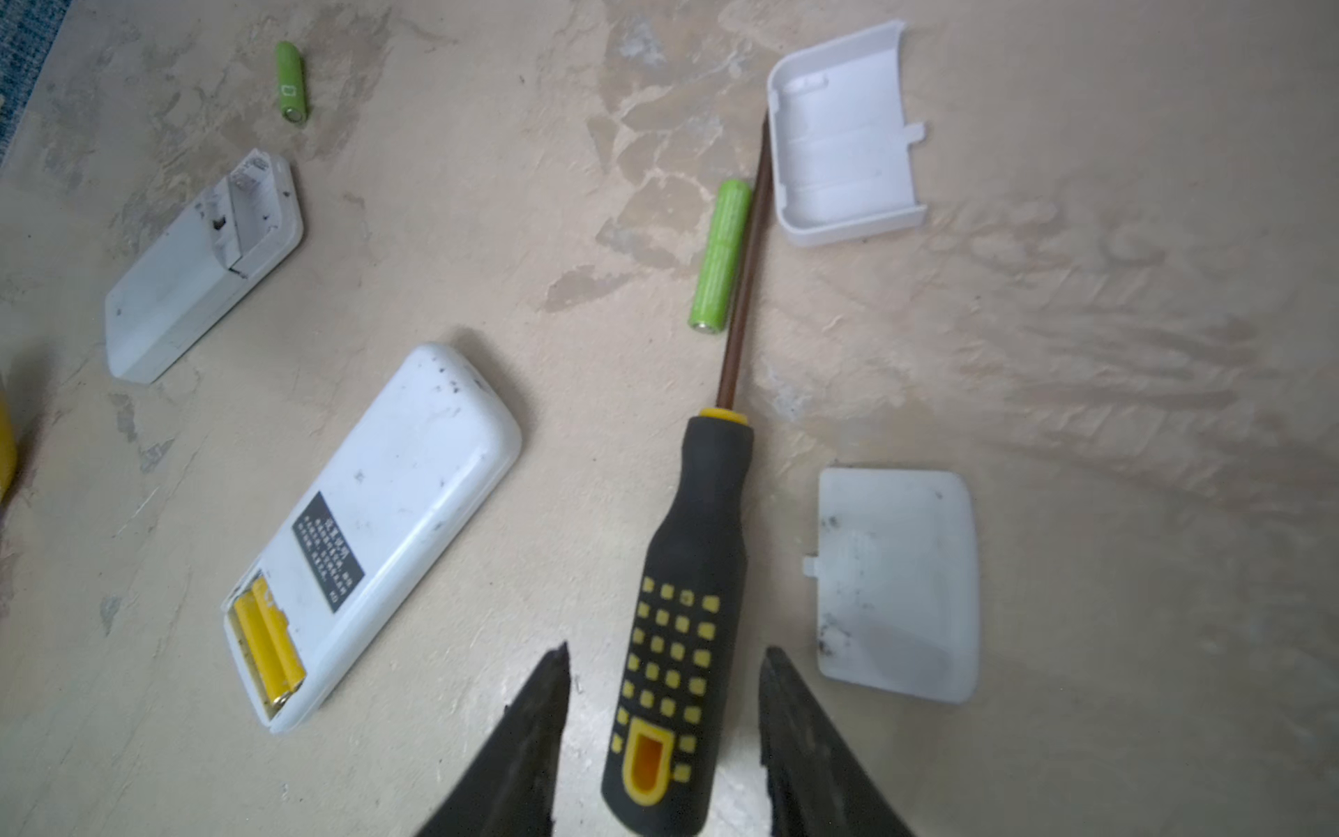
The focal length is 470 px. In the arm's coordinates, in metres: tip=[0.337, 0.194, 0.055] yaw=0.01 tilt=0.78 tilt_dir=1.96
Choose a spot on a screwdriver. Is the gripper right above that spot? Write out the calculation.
Screwdriver: pixel (694, 544)
Spot straight below the gripper: (679, 663)
Gap right in the image ≈ 0.003 m
Gap up in the image ≈ 0.025 m
Image right, in the arm's axes = (cos(yaw), sin(yaw)) = (cos(0.01), sin(0.01)) = (1.000, 0.010)
Image up, in the arm's axes = (-sin(yaw), cos(yaw)) = (-0.010, 1.000)
Move = gap right × image right + gap up × image up = 0.003 × (1.000, 0.010) + 0.025 × (-0.010, 1.000) = (0.003, 0.025) m
New position = tip + move = (0.337, 0.194) + (0.003, 0.025) = (0.340, 0.219) m
Distance to move = √(0.003² + 0.025²) = 0.025 m
Lined up (within 0.02 m)? 0.025 ≥ 0.02, so no
